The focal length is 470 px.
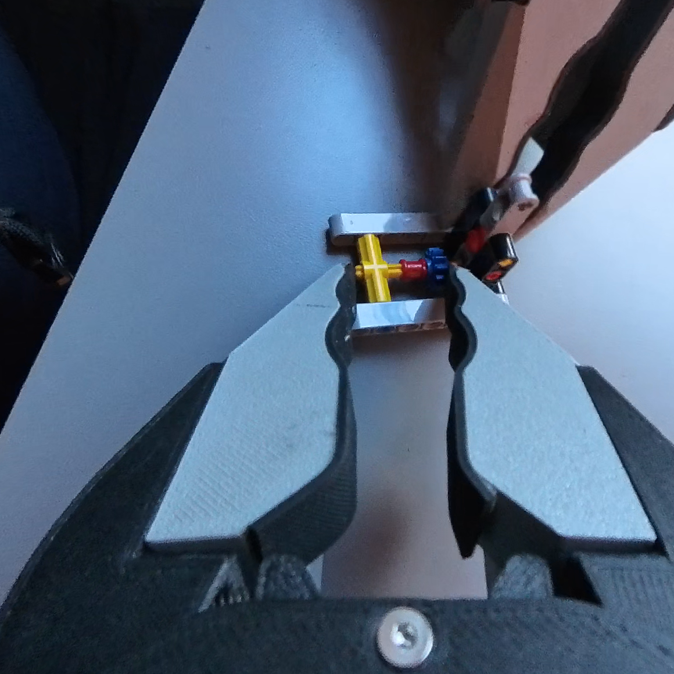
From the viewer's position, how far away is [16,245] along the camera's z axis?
0.16 meters

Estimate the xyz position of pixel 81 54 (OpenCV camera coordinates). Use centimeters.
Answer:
(-13.3, -15.1, 26.3)

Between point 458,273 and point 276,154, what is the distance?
0.257 ft

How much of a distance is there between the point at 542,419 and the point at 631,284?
0.419ft

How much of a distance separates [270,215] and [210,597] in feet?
0.39

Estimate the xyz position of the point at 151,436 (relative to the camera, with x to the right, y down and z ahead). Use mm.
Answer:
(-30, 16, 84)

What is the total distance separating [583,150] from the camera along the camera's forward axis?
5.22 inches

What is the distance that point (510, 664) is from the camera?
0.05 metres

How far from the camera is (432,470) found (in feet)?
0.48

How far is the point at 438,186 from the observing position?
16.6cm

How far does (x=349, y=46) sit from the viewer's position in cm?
17.2

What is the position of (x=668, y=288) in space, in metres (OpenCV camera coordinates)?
(0.135, -0.020, 0.172)

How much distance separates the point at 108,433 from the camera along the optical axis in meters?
0.14

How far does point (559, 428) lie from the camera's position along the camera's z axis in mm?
76

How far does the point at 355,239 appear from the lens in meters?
0.15
